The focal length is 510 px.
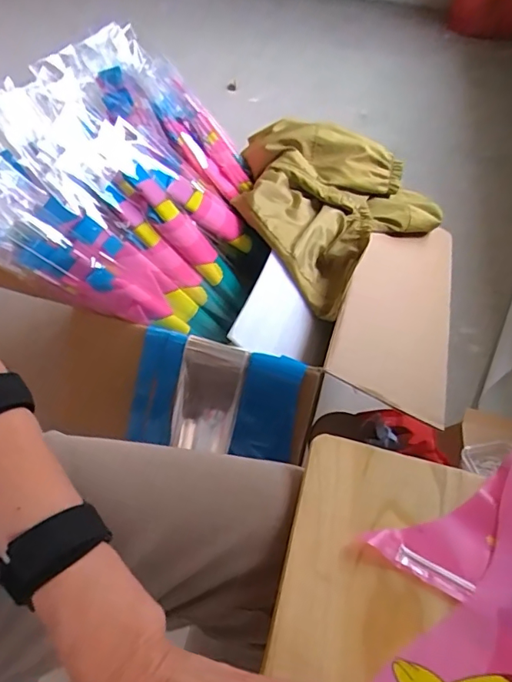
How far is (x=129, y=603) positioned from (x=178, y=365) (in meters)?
0.493

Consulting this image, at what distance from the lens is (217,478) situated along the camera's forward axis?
445 mm

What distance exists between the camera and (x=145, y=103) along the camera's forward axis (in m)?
0.833

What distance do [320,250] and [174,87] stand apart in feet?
1.320

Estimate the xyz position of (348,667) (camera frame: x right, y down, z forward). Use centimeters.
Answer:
(6.4, 22.4, 34.9)

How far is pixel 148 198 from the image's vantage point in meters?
0.759

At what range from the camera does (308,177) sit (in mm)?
954

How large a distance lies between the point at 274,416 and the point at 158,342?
8.12 inches

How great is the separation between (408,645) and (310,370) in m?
0.398

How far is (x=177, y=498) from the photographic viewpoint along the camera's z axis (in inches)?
17.01

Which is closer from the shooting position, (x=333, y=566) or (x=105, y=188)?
(x=333, y=566)

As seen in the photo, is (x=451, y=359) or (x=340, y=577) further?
(x=451, y=359)

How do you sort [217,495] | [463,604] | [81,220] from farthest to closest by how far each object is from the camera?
[81,220] > [217,495] > [463,604]

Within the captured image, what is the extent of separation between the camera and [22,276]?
678mm

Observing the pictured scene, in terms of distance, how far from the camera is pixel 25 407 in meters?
0.314

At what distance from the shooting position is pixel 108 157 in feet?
2.405

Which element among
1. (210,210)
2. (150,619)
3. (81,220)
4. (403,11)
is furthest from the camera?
(403,11)

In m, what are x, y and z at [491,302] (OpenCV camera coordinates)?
(0.653, -0.105, 1.410)

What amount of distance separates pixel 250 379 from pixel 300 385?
7.8 centimetres

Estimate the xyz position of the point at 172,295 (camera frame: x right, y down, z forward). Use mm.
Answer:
(-128, -70, 783)

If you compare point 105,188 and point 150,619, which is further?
point 105,188

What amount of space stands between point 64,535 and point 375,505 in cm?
25.1

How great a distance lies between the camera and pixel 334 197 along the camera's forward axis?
949 mm
